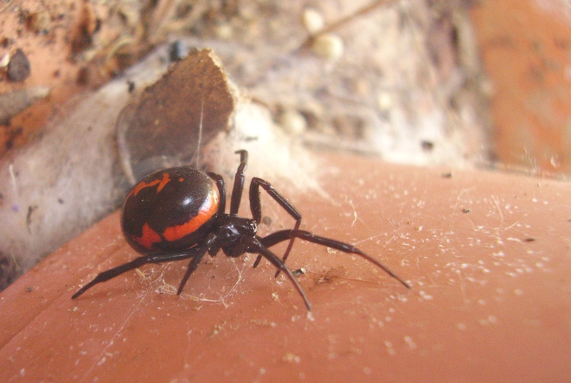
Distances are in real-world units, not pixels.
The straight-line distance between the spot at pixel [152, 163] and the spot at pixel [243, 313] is 2.9 cm.
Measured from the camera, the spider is 5.0 cm away.
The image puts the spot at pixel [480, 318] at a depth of 3.5 cm.
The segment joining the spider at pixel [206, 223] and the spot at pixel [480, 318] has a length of 2.6 cm.
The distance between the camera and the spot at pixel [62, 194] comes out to 6.2 cm.
